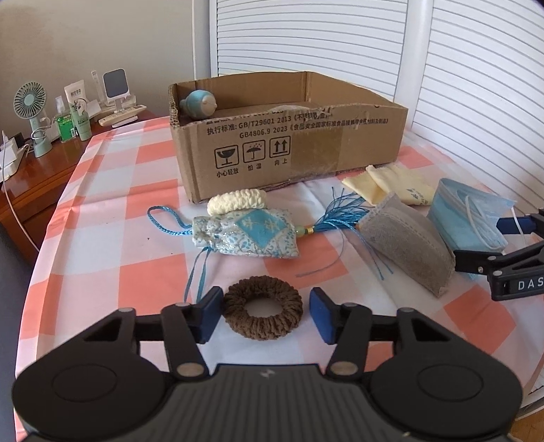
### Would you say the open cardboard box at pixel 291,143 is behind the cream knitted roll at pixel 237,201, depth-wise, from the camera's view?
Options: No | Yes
Yes

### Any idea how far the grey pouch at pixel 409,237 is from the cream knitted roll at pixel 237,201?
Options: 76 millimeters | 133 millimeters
133 millimeters

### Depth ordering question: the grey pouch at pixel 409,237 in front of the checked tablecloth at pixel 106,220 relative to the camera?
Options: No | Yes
Yes

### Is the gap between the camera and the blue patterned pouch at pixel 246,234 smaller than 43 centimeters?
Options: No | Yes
Yes

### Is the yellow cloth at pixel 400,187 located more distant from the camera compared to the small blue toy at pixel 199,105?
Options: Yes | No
No

